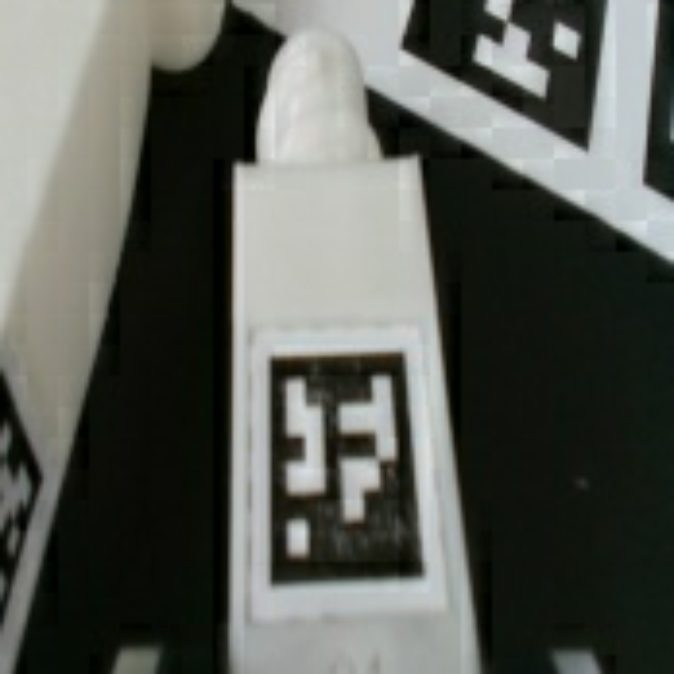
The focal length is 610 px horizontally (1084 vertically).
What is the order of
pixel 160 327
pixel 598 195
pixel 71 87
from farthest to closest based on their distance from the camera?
1. pixel 598 195
2. pixel 160 327
3. pixel 71 87

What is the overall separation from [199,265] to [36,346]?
3.9 cm

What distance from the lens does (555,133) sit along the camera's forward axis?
0.154m

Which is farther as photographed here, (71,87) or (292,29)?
(292,29)

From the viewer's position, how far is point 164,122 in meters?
0.144

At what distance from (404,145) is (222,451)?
63 mm

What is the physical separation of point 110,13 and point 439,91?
79 millimetres

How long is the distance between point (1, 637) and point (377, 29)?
0.116 meters

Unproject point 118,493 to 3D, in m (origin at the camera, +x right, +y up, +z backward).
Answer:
(-0.041, -0.016, -0.112)

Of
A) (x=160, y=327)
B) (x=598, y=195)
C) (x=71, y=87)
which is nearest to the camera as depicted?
(x=71, y=87)

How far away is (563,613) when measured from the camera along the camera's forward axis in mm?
113

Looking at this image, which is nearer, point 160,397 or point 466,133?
point 160,397

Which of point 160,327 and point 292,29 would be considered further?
point 292,29

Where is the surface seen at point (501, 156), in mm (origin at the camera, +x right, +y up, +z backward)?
(39, 24, -150)

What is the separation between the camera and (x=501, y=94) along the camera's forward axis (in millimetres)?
157

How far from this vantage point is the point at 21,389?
0.314ft

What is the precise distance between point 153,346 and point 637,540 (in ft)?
0.319

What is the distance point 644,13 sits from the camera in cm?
17.2

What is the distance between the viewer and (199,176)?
13.9cm

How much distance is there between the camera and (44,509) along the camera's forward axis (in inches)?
4.21

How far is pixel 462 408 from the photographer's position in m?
0.125

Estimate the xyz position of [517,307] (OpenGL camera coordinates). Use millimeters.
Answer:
(39, 4, -135)

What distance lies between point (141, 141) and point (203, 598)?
0.199 feet
